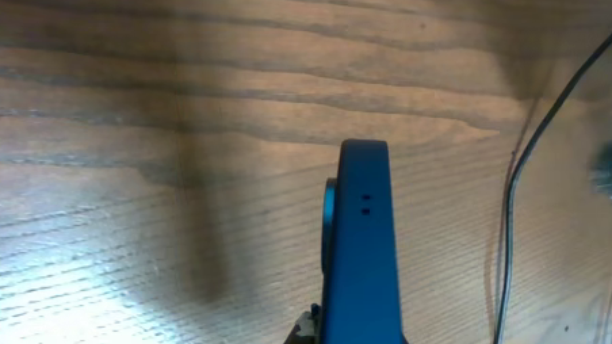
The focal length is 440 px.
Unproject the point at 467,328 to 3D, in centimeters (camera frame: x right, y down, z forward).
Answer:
(11.4, 11.0, 29.6)

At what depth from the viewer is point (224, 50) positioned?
0.569 feet

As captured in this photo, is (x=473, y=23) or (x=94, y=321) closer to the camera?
(x=94, y=321)

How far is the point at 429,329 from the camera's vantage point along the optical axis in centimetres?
27.3

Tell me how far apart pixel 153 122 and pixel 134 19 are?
0.115 ft

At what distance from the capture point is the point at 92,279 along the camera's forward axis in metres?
0.165

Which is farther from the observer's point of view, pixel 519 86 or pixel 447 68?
pixel 519 86

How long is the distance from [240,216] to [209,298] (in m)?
0.038

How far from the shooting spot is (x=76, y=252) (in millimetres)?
161

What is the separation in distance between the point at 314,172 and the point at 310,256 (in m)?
0.042

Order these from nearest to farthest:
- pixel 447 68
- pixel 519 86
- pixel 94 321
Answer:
pixel 94 321 < pixel 447 68 < pixel 519 86

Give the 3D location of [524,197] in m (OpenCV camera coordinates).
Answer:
(0.157, 0.018, 0.300)

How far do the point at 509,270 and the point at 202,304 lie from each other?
0.734 feet

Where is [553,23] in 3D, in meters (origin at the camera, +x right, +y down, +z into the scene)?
(0.164, -0.099, 0.279)

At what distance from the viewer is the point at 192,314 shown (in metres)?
0.188

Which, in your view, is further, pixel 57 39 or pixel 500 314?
pixel 500 314

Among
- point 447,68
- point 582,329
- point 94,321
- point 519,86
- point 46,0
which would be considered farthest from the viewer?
point 582,329

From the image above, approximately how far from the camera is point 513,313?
0.324 m

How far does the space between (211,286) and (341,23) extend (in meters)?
0.127

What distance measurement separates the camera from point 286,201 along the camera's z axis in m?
0.200

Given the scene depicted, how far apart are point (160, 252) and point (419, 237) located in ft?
0.470

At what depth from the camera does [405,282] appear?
0.252 m

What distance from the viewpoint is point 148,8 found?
15.8 centimetres
